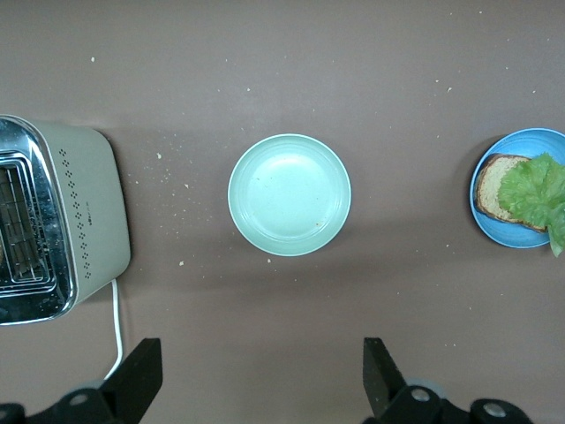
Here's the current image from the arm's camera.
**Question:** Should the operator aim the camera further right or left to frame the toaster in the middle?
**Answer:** Left.

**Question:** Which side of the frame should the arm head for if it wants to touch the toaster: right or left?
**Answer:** Left.

